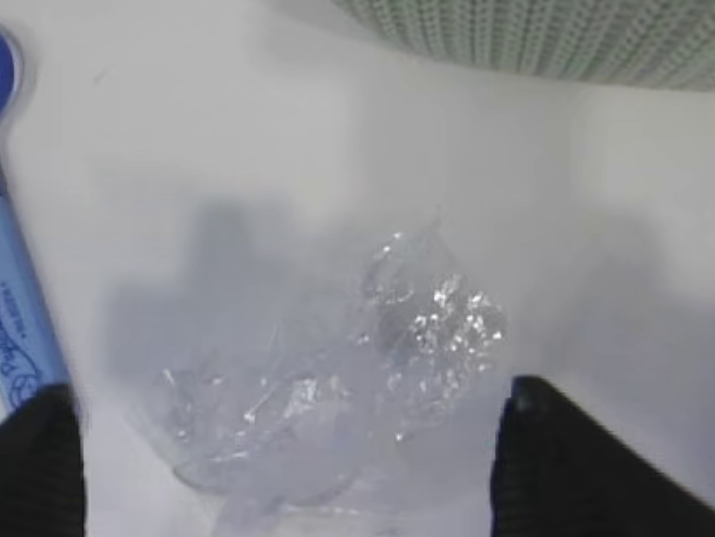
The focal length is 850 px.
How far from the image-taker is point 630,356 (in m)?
0.203

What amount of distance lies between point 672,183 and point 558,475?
0.130 metres

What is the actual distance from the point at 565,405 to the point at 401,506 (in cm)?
9.9

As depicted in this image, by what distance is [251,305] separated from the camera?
0.212 metres

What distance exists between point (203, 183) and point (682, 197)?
0.117 metres

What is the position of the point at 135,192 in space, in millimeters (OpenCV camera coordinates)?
(-59, -20, 221)

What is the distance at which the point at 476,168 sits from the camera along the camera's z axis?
0.214m

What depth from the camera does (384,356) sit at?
20.7cm

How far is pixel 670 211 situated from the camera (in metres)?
0.208

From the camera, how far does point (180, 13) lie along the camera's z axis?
230 mm

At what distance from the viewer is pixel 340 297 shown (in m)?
0.211

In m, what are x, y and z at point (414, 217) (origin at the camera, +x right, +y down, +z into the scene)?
(0.014, -0.013, 0.213)

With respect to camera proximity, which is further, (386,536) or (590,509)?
(386,536)

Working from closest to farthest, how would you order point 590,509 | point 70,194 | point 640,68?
1. point 590,509
2. point 640,68
3. point 70,194

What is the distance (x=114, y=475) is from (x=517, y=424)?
12.9 cm

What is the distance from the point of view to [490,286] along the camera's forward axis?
20.8cm

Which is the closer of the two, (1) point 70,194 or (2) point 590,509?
(2) point 590,509

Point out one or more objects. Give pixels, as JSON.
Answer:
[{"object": "crumpled clear plastic sheet", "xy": [321, 380]}]
